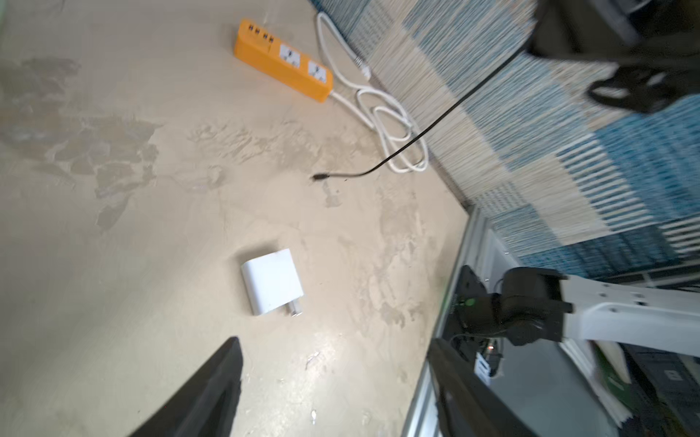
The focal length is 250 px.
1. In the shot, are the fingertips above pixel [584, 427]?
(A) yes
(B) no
A
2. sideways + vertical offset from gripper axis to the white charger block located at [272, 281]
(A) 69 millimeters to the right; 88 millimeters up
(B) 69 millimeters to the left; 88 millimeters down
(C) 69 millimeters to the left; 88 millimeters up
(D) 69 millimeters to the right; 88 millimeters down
B
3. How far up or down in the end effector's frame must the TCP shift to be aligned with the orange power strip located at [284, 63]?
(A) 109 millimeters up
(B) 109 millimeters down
A
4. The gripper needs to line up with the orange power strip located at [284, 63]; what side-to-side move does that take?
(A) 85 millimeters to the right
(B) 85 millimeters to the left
B
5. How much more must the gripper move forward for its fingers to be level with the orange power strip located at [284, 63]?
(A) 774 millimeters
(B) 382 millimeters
B
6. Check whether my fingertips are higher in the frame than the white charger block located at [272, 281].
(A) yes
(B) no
B
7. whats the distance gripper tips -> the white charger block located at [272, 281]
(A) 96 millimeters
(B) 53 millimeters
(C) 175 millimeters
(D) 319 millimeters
C
